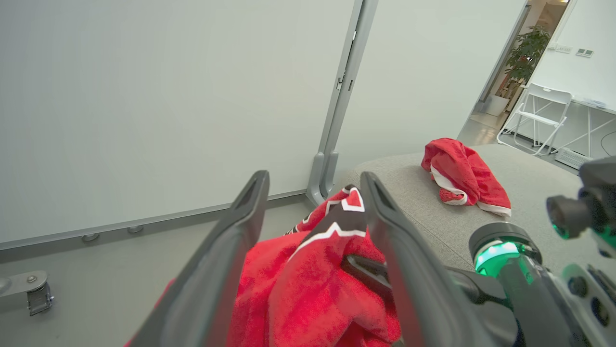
- what depth is pixel (335, 24) at
No need to be exact.
- 66 cm
- Find the depth of pixel (269, 20). No need to be exact.
- 57 cm
- Tell me which of pixel (473, 89) and pixel (477, 211) sits nearer to the lens.
- pixel (477, 211)
